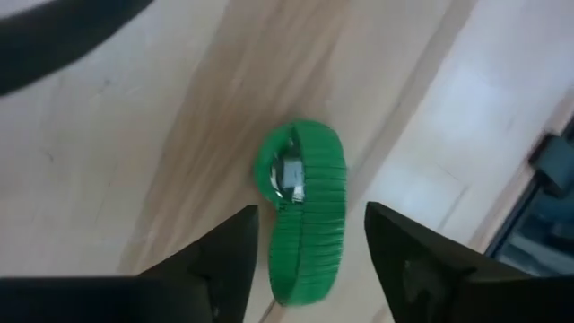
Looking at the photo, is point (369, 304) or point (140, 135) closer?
point (140, 135)

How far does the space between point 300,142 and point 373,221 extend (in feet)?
0.132

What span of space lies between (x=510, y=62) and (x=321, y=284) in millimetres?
171

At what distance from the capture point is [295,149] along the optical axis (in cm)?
11.7

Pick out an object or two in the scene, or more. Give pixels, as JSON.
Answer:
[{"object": "green clip", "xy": [303, 211]}]

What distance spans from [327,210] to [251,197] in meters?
0.043

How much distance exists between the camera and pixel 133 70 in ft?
0.347

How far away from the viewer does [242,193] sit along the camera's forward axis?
13.5 centimetres

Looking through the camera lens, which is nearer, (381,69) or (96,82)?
(96,82)

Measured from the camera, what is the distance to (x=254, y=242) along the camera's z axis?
0.307ft

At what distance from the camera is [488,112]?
0.177 m

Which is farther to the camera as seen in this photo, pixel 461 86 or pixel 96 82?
pixel 461 86

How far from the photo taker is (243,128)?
12.7cm

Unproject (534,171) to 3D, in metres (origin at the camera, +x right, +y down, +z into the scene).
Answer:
(0.176, 0.005, 0.207)

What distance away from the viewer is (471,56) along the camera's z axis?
15.9 cm

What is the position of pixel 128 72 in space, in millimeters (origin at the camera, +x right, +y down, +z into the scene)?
(-59, -34, 105)

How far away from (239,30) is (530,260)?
286 mm

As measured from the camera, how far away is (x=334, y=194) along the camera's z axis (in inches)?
4.31
